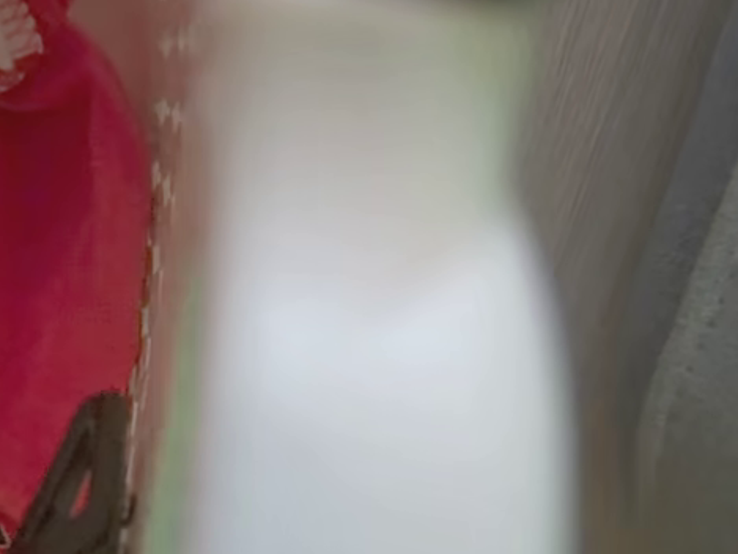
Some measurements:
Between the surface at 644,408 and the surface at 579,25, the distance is 6 in.
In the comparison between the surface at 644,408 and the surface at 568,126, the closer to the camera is the surface at 644,408.
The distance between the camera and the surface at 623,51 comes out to 13 in.
